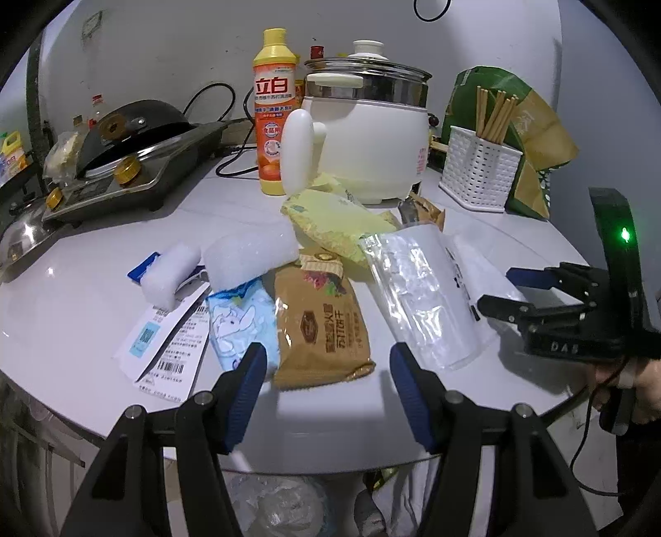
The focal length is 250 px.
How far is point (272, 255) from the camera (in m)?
0.165
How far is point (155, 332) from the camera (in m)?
0.161
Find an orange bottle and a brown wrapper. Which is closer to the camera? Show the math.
Orange bottle: at (276, 109), depth: about 24.8 cm
Brown wrapper: at (322, 332), depth: about 14.7 cm
Compare the depths: 14.7 < 24.8
Answer: brown wrapper
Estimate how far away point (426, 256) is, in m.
0.183
